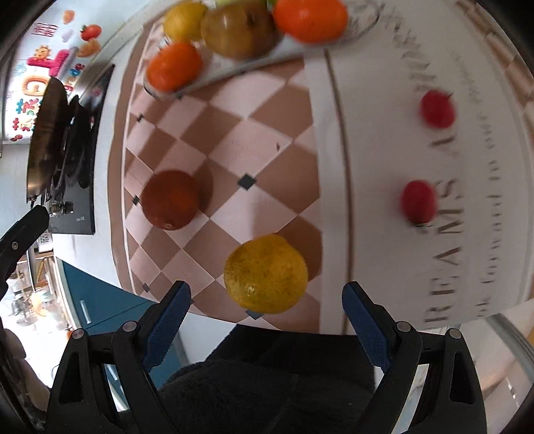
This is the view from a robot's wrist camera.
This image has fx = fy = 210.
Not the length, the width: how wide is the round speckled yellow citrus fruit at (266, 273) (mm)? A rough figure will do. Format: JSON
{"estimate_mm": 54}
Nearer to camera: the round speckled yellow citrus fruit at (266, 273), or the checkered brown mat at (267, 140)? Format: JSON
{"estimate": "round speckled yellow citrus fruit"}
Work out how far the round speckled yellow citrus fruit at (266, 273) is from the checkered brown mat at (267, 140). Use mm. A rough figure will do. Format: JSON
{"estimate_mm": 110}
